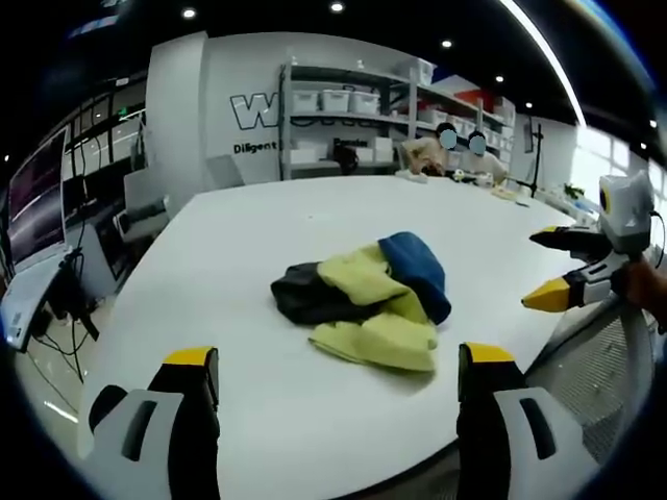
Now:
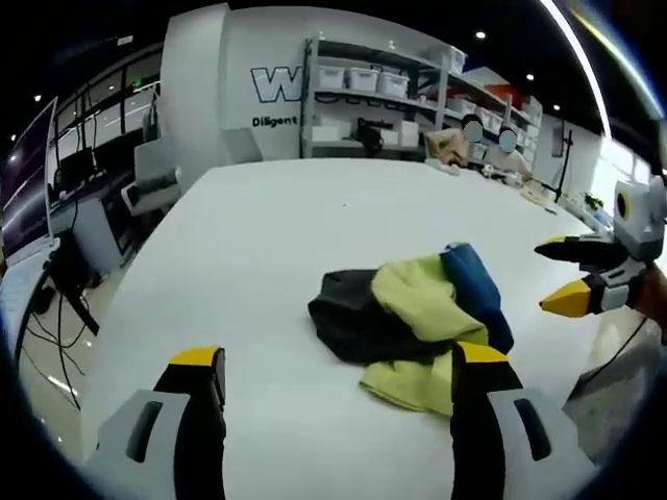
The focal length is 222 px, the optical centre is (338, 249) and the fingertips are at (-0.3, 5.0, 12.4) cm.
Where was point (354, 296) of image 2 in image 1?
[305, 276]
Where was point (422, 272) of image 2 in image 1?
[363, 256]
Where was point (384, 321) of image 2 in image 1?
[328, 293]
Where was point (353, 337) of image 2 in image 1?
[303, 305]
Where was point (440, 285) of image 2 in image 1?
[377, 264]
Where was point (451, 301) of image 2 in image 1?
[385, 275]
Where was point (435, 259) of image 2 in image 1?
[374, 246]
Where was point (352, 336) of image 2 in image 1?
[303, 305]
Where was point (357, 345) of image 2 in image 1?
[307, 311]
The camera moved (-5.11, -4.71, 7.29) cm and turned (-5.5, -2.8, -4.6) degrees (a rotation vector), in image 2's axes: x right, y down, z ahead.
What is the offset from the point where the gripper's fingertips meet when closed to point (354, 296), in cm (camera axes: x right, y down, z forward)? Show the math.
Match in image 1: (305, 276)
Lens distortion: small
With the camera's turn undone = (305, 276) rotated by (5.5, 2.8, 4.6) degrees = (315, 252)
Disparity in y = 252 - 296 = -44 px
Pixels from centre = 252 - 249 = 3 px
Depth = (focal length * move down - pixels from centre * move ahead) / disparity = (222 * (-4.71) - 3 * 7.29) / (-44) = (-1045.62 - 21.87) / (-44) = -1067.49 / (-44) = 24.3 cm
Right of the camera = (x - centre x) * depth / focal length = (354 - 338) * 24.3 / 222 = 1.8 cm
Down from the camera = (y - centre y) * depth / focal length = (296 - 249) * 24.3 / 222 = 5.1 cm
Offset = (right, down, depth) - fingertips = (1.8, 5.1, 24.3) - (-0.3, 5.0, 12.4) = (2.1, 0.1, 11.9) cm
Between the fingers? no
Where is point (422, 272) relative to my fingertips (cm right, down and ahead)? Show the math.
Match in image 1: (363, 256)
Lens distortion: too large to triangulate
Depth by eye ≈ 27.4 cm
Right of the camera ≈ 11.0 cm
Down from the camera ≈ 2.9 cm
Offset = (right, down, depth) - fingertips = (11.0, 2.9, 27.4) - (-0.3, 5.0, 12.4) = (11.3, -2.1, 15.0) cm
Between the fingers? no
